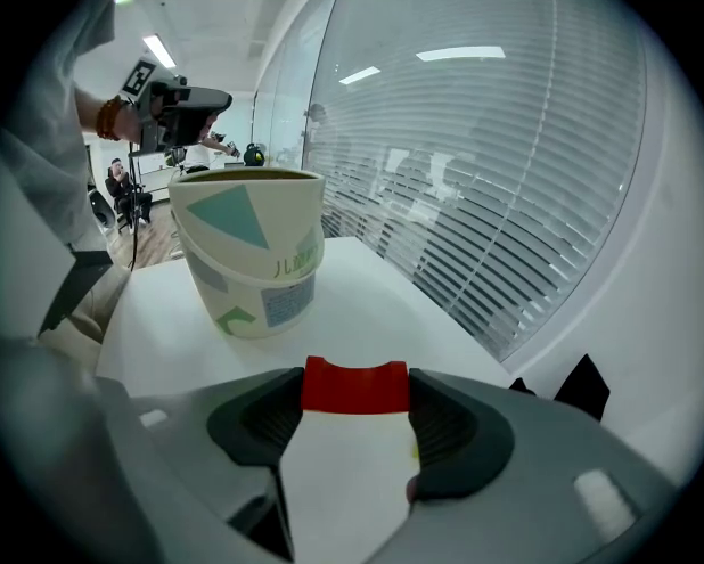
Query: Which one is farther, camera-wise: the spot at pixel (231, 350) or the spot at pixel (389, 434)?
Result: the spot at pixel (231, 350)
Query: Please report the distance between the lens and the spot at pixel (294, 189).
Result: 0.134 m
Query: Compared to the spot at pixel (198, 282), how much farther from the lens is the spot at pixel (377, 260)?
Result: 0.290 m
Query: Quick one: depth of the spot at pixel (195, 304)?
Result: 0.217 m
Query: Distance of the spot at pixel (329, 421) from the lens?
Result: 0.147 m
